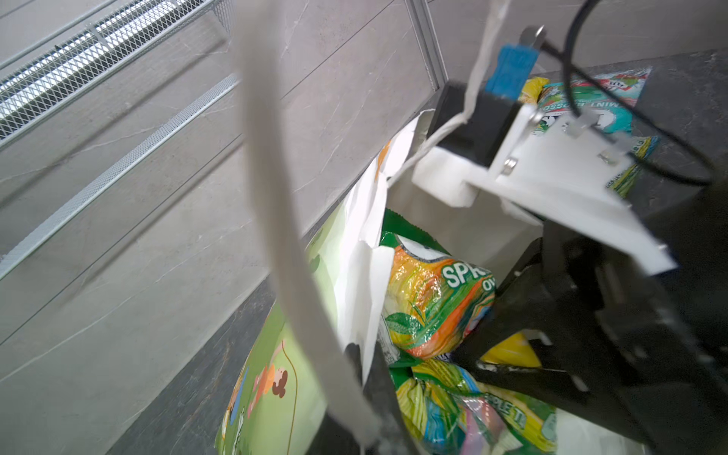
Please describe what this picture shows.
A close-up view shows a dark gripper reaching into an open bag that holds colorful, shiny packets, with more packets on a dark surface behind it and a grey wall with metal shelving to the left.
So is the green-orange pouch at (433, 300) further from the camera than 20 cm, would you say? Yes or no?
no
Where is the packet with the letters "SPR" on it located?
Inside the open bag
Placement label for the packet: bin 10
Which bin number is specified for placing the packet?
The packet is to be placed in bin 10.
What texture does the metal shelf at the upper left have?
A wire mesh pattern
